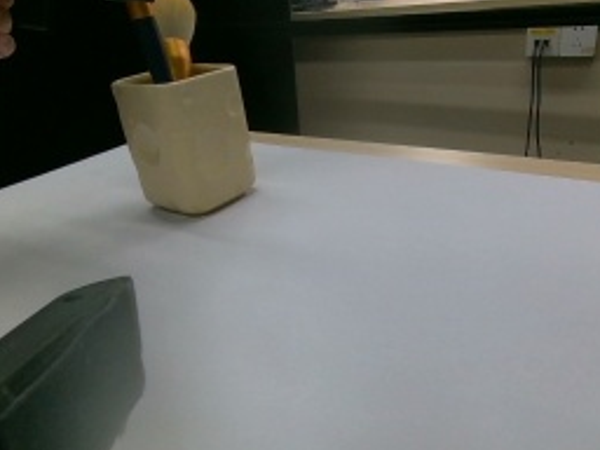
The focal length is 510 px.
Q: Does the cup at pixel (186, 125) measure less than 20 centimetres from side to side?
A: yes
